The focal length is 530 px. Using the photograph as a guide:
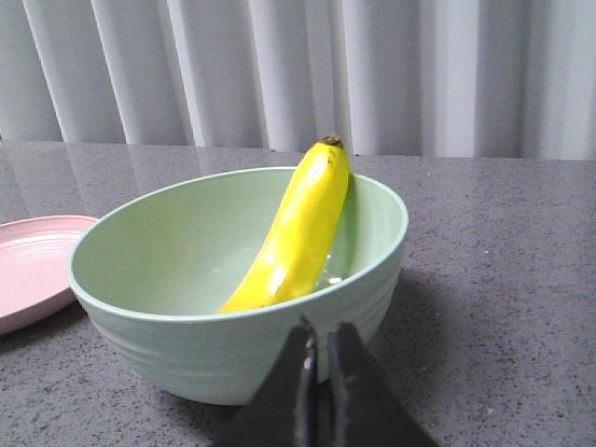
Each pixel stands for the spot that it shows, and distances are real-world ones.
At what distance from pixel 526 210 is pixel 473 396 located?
0.264 meters

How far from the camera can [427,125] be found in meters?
0.682

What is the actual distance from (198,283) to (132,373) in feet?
0.247

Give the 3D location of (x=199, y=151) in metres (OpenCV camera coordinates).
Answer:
(-0.151, -0.111, 0.819)

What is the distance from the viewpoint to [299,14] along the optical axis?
0.690 metres

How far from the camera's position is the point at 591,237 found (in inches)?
17.36

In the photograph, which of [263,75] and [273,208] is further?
[263,75]

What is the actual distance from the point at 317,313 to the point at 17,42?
87.9 centimetres

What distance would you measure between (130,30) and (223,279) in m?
0.554

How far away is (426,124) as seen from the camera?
68.3 centimetres

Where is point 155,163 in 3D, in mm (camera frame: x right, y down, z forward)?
(-209, -89, 783)

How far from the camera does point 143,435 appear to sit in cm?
29.7

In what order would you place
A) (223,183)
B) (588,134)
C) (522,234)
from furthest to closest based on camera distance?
(588,134) → (522,234) → (223,183)

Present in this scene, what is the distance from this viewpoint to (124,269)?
352mm

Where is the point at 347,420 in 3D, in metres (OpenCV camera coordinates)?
(0.007, 0.029, 0.077)

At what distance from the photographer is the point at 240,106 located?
0.785 metres

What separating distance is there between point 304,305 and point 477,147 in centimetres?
48.9

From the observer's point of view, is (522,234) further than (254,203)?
Yes

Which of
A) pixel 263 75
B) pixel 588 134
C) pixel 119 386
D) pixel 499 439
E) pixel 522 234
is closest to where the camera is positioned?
pixel 499 439

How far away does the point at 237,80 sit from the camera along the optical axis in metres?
0.768

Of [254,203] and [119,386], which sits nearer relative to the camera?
[119,386]

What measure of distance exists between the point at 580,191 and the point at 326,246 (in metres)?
0.324

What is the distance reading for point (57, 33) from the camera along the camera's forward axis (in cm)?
85.3
